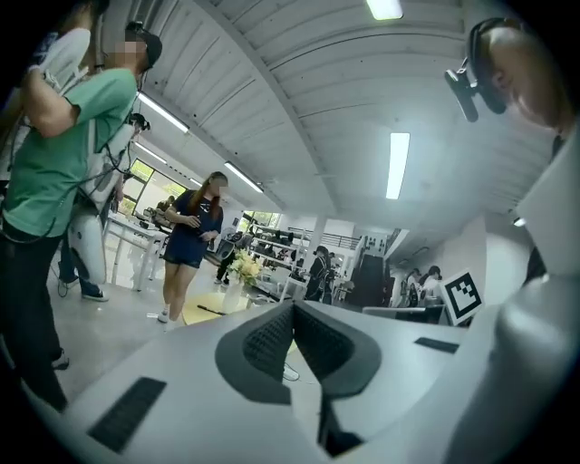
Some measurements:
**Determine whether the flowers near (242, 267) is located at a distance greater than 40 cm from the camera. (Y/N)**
Y.

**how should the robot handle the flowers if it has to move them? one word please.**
gently

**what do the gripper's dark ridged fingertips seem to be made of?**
they look like they're made of rubber or a soft plastic.

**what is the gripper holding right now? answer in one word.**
nothing

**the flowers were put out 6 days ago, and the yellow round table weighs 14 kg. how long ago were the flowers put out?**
6 days ago

